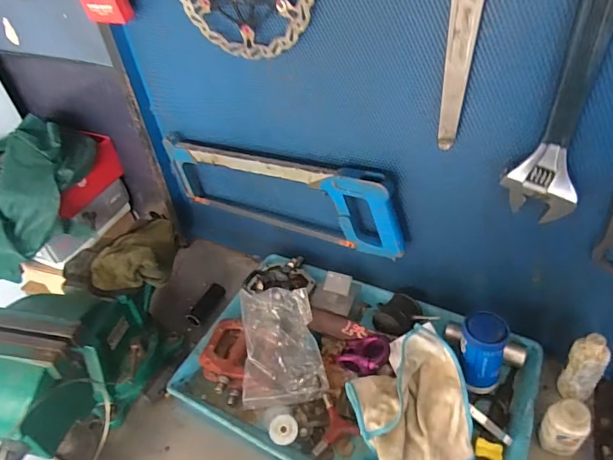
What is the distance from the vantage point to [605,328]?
56.9 cm

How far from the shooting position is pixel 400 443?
52.2 cm

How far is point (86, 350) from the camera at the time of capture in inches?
21.98

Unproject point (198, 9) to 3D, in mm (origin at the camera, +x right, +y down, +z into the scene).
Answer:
(-127, -259, 519)

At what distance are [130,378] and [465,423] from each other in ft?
1.482

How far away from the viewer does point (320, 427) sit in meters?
0.599

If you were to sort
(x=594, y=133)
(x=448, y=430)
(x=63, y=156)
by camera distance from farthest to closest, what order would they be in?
(x=63, y=156), (x=448, y=430), (x=594, y=133)

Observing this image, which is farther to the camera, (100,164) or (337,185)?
(100,164)

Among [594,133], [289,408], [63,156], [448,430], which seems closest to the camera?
[594,133]

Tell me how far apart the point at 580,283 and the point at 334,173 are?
1.085 ft

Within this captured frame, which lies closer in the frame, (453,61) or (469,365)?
(453,61)

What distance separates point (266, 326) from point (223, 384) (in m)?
0.102

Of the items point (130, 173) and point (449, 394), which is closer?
point (449, 394)

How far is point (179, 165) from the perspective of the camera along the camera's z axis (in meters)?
0.731

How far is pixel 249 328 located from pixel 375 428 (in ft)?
0.705

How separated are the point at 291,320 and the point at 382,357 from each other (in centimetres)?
14.1

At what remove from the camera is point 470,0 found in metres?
0.390

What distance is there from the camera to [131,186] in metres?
0.961

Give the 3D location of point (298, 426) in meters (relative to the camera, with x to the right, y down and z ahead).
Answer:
(-0.010, 0.261, 0.587)

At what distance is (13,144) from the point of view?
2.544 feet

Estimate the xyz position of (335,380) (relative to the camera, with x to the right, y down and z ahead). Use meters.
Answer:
(0.041, 0.218, 0.640)

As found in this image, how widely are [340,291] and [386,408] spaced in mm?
197

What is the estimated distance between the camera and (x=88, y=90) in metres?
0.860
